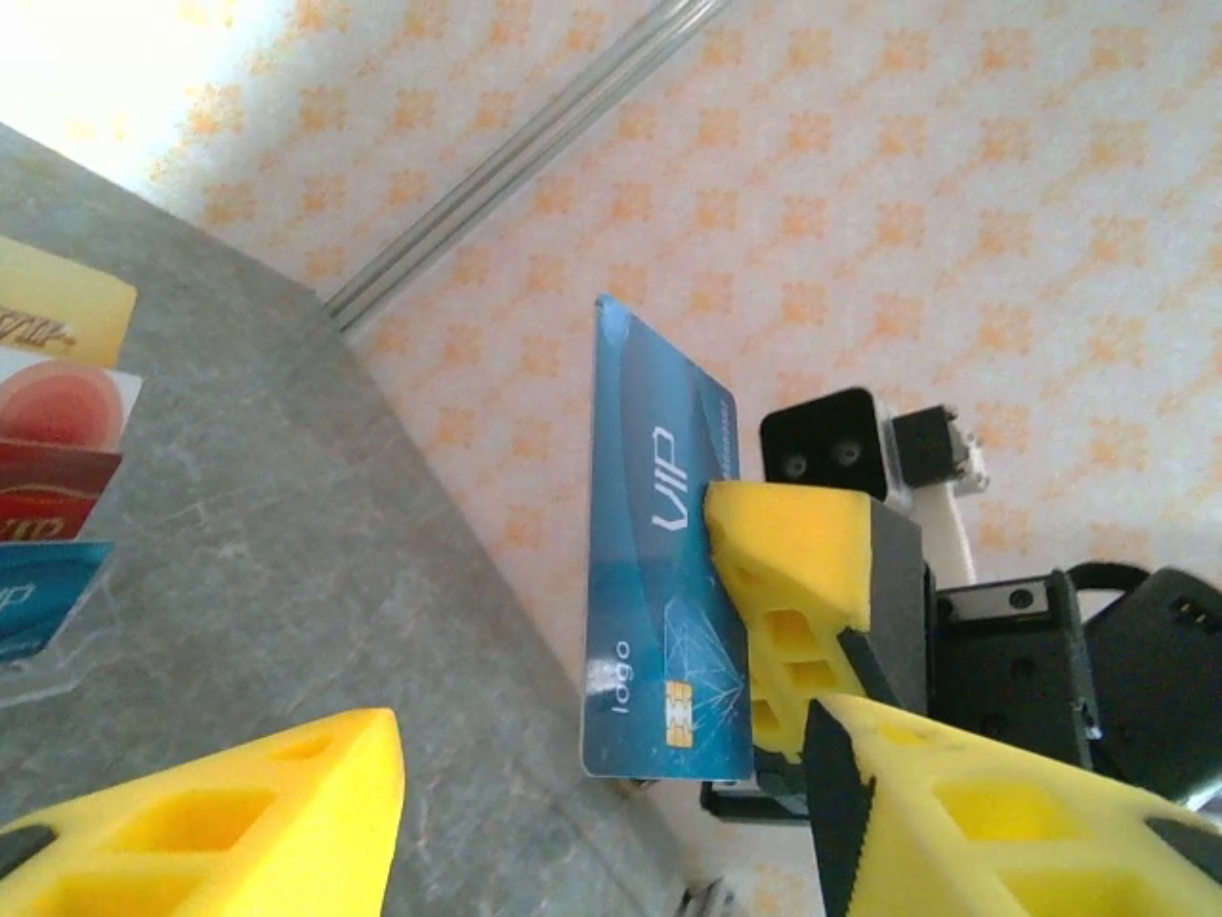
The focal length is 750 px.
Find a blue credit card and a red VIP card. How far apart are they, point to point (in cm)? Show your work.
Blue credit card: at (669, 705), depth ≈ 12.9 cm
Red VIP card: at (52, 486), depth ≈ 25.7 cm
Offset across the image ≈ 20.4 cm
Depth offset = 25.7 − 12.9 = 12.8 cm
Total distance = √(offset across the image² + depth offset²) = √(20.4² + 12.8²) = 24.1 cm
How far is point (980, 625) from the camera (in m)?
0.196
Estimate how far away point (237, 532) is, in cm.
43.5
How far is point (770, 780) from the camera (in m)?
0.177
